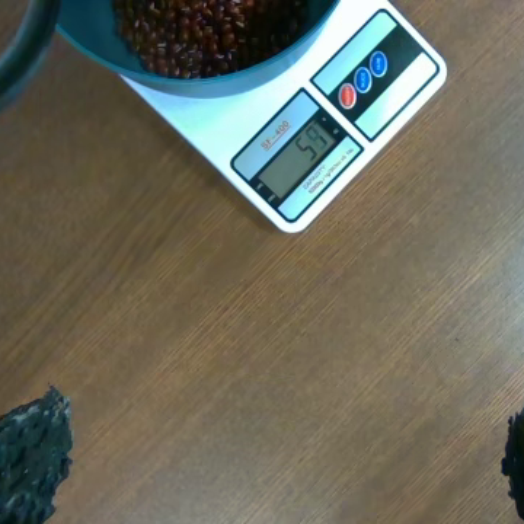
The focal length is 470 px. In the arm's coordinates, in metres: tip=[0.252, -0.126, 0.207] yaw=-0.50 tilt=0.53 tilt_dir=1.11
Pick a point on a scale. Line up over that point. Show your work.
Scale: at (290, 136)
Going straight down, the gripper lands at: (303, 337)
Error right in the image: about -0.008 m
Error up in the image: about 0.128 m
Image right, in the arm's axes = (cos(yaw), sin(yaw)) = (cos(-0.50), sin(-0.50)) = (0.878, -0.479)
Image up, in the arm's axes = (-sin(yaw), cos(yaw)) = (0.479, 0.878)
Move = error right * image right + error up * image up = -0.008 * (0.878, -0.479) + 0.128 * (0.479, 0.878) = (0.054, 0.116) m
Target = tip + move = (0.252, -0.126) + (0.054, 0.116) = (0.306, -0.010) m
Length of the move = sqrt(0.054^2 + 0.116^2) = 0.128 m
Lined up already (within 0.02 m)? 0.128 >= 0.02, so no
